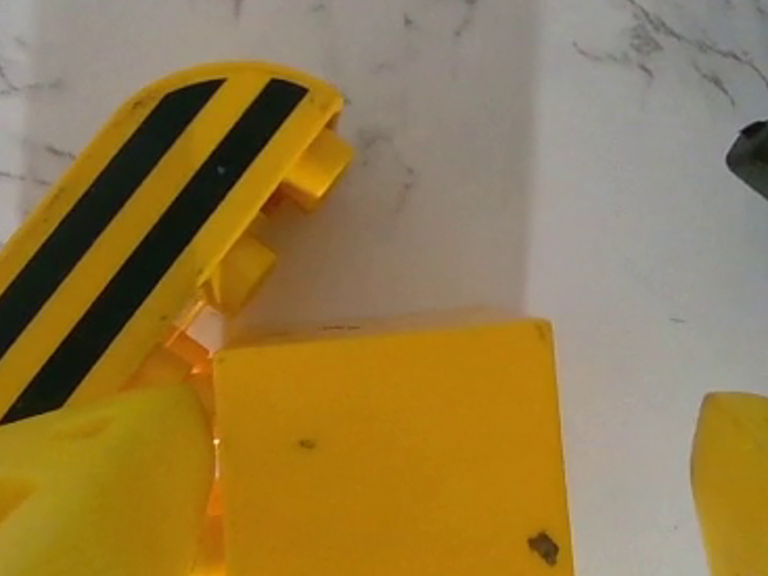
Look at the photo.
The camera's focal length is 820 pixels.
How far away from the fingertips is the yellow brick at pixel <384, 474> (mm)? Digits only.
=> 9
